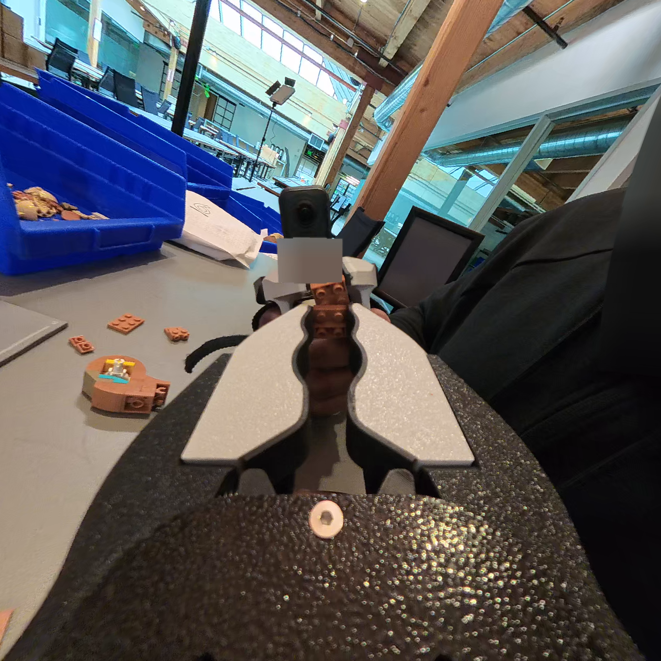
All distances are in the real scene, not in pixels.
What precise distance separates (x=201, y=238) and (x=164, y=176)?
3.61 inches

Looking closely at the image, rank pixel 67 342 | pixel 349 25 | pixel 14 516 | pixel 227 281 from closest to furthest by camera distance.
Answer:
1. pixel 14 516
2. pixel 67 342
3. pixel 227 281
4. pixel 349 25

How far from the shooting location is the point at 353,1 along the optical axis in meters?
3.864

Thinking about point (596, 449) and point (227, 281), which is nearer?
point (596, 449)

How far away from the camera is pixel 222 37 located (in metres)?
4.946

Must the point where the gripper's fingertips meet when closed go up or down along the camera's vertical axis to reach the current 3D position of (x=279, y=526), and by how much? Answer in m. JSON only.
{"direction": "down", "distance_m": 0.045}

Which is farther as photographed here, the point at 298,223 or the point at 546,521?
the point at 298,223

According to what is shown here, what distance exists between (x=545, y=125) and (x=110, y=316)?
349.6 cm

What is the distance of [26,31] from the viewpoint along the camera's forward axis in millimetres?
3955

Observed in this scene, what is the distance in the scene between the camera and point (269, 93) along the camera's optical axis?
128.41 inches

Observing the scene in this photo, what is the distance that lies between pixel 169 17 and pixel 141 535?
767.6cm

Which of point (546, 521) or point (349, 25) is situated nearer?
point (546, 521)

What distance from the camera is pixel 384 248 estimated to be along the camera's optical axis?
450.4 centimetres

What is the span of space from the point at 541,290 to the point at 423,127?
162.5 cm

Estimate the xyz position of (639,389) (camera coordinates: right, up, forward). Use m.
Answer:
(0.176, -0.034, 0.158)

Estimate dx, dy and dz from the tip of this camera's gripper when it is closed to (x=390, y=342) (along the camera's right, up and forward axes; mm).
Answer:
(22, -15, -43)

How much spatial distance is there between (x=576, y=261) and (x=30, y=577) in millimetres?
380

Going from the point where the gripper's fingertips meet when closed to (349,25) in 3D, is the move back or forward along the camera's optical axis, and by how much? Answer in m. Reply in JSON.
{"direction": "forward", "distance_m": 4.099}

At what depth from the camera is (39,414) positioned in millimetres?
159

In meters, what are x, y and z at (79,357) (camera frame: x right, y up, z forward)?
(-0.181, -0.019, 0.200)

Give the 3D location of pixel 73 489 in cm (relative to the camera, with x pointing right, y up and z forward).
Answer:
(-12.9, -7.9, 13.9)

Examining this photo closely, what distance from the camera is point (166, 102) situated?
4.632m

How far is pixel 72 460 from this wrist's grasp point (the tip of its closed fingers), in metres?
0.159

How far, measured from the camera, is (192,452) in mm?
64

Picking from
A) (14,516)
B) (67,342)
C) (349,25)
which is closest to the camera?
(14,516)

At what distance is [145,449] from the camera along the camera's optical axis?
6.4 cm

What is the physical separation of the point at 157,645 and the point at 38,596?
0.430 ft
